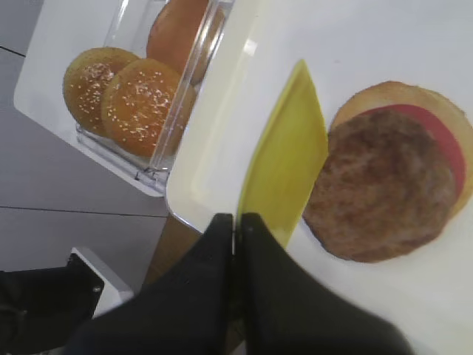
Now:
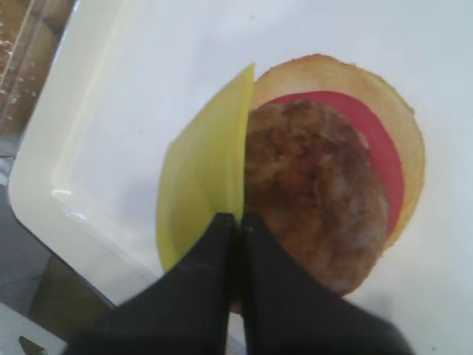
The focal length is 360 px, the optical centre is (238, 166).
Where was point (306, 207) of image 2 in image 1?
[393, 181]
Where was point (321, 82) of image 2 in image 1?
[396, 99]
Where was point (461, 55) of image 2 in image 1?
out of view
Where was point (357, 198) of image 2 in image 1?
[429, 170]
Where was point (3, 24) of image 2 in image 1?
[162, 81]
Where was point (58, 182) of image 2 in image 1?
[194, 191]
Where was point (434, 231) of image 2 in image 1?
out of view
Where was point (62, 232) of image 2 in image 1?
[203, 224]
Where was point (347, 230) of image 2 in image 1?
[425, 192]
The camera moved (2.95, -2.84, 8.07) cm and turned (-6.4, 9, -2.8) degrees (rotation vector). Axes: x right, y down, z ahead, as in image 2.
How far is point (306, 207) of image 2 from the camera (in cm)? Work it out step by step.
In image 1: (393, 181)
Lens distortion: small
Corrected for the turn = (393, 181) rotated by (6.4, -9, 2.8) degrees = (330, 147)
Disparity in y = 147 - 207 = -60 px
Pixels from centre = 147 - 166 = -19 px
Depth = (focal length * move down - pixels from centre * move ahead) / disparity = (360 * (-2.84) - (-19) * 8.07) / (-60) = (-1022.4 - (-153.33)) / (-60) = -869.07 / (-60) = 14.5 cm
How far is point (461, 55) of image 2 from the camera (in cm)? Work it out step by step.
In image 1: out of view, so can't triangulate
Depth: about 15.7 cm
